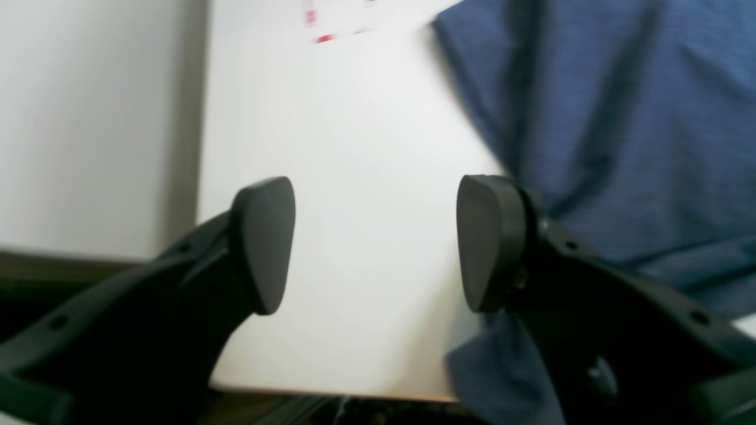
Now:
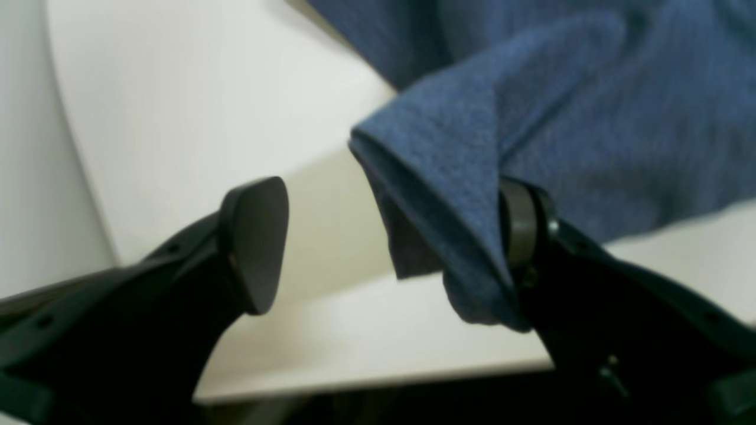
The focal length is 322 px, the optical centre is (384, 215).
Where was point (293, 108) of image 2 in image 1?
[387, 146]
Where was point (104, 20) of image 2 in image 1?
[256, 50]
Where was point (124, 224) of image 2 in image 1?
[207, 200]
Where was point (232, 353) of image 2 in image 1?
[263, 335]
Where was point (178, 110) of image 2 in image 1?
[290, 125]
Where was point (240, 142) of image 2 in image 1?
[334, 160]
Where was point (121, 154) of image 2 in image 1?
[228, 145]
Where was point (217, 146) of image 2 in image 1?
[313, 159]
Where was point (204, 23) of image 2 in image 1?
[335, 72]
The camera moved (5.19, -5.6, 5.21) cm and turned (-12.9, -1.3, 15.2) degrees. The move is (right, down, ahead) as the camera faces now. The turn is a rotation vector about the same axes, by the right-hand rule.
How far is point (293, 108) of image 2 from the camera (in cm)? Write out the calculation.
In image 1: (387, 146)
Lens distortion: small
Corrected for the turn = (387, 146) rotated by (12.9, 1.3, -15.2) degrees = (365, 67)
Parallax in x = 365 − 293 = 72 px
Pixels from centre = 365 − 384 = -19 px
Depth = (focal length × move right − pixels from centre × move ahead) ÷ parallax = (322 × 5.19 − (-19) × 5.21) ÷ 72 = (1671.18 − (-98.99)) ÷ 72 = 1770.17 ÷ 72 = 24.6 cm
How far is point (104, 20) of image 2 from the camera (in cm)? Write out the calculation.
In image 1: (256, 50)
Lens distortion: small
Corrected for the turn = (256, 50) rotated by (12.9, 1.3, -15.2) degrees = (193, -5)
Parallax in x = 193 − 104 = 89 px
Pixels from centre = 193 − 384 = -191 px
Depth = (focal length × move right − pixels from centre × move ahead) ÷ parallax = (322 × 5.19 − (-191) × 5.21) ÷ 89 = (1671.18 − (-995.11)) ÷ 89 = 2666.29 ÷ 89 = 30.0 cm
